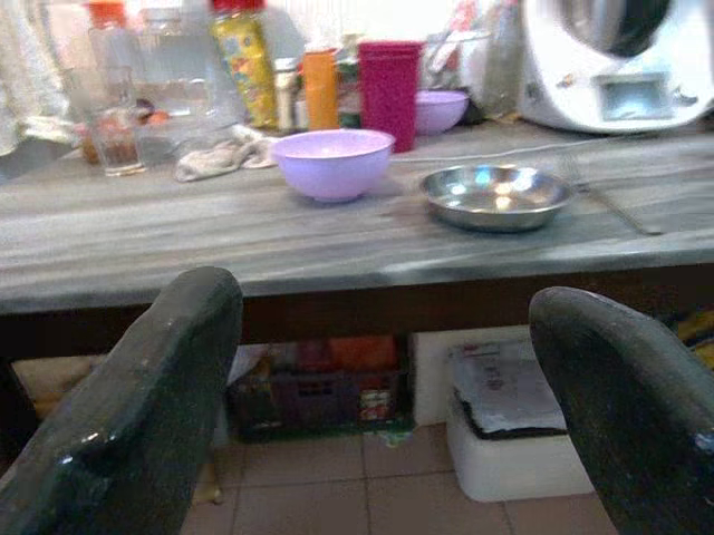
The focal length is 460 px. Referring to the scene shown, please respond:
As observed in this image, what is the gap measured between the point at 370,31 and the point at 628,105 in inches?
19.71

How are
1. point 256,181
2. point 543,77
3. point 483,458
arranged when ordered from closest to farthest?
point 256,181
point 543,77
point 483,458

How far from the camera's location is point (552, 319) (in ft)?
0.298

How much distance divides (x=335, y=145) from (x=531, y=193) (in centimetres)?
24.2

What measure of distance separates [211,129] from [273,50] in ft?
1.047

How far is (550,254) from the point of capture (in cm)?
37.8

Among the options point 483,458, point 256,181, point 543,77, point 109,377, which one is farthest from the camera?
point 483,458

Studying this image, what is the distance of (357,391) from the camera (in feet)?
3.350

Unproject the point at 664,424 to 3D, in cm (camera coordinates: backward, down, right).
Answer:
(-6.0, 2.1, 4.1)

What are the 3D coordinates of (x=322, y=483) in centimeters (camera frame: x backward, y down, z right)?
(-96.6, 45.9, -8.1)

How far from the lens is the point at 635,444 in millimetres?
67

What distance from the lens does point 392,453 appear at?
1021mm

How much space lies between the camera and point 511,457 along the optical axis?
85.3 centimetres

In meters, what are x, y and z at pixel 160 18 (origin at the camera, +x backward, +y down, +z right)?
(-0.811, -0.450, -0.361)

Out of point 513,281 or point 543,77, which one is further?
point 543,77

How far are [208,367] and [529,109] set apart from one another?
907 millimetres

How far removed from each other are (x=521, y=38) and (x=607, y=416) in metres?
0.984

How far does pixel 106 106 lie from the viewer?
2.017ft

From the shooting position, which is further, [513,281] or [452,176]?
[452,176]

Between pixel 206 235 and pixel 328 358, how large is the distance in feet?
2.001

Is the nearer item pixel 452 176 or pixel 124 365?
pixel 124 365

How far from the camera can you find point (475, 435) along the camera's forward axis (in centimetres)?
82.1

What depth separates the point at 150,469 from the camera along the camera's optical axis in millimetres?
61
